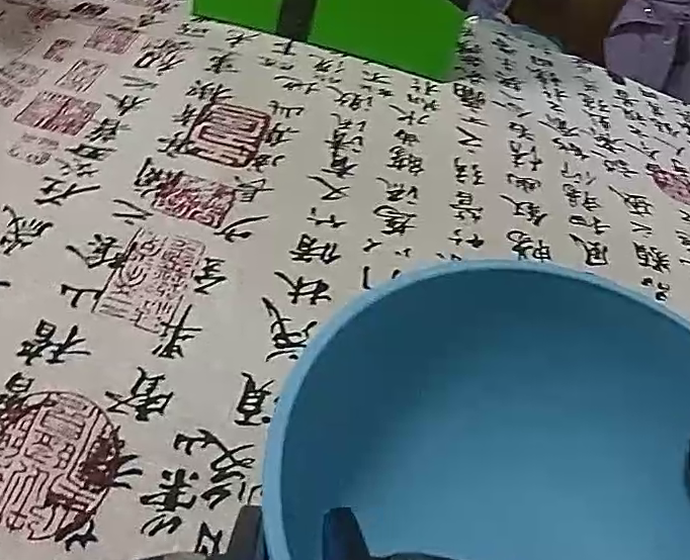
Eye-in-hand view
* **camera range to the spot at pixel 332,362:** 17.2 centimeters
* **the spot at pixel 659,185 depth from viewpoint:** 44.4 centimeters
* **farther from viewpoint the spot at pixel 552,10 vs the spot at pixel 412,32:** the spot at pixel 552,10
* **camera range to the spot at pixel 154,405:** 23.2 centimeters
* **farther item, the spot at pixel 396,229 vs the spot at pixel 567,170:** the spot at pixel 567,170
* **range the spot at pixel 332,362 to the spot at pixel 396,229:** 16.9 centimeters
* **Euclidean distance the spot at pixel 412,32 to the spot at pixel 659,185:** 18.0 centimeters
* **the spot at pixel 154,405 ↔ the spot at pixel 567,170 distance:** 28.6 centimeters
